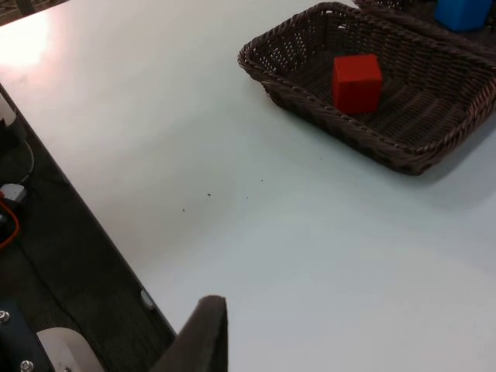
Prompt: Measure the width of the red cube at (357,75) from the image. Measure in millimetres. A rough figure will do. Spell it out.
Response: Fifty-six millimetres

